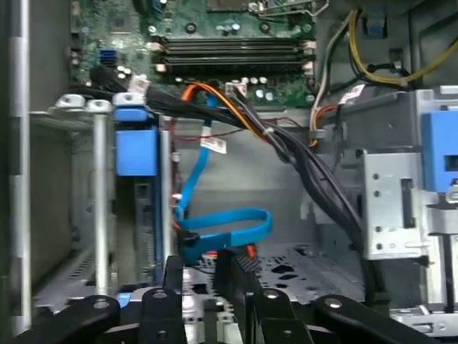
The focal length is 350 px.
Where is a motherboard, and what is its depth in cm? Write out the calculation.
Location: (213, 3)
Edge pixels: (71, 16), (315, 16)
Apparent size = 315 − 71 = 244 px
True size ≈ 24.5 cm
Depth = focal length × true size ÷ apparent size = 350 × 24.5 ÷ 244 = 35.1 cm
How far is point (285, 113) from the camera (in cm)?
35.5
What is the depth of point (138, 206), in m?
0.20
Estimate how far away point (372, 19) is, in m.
0.36
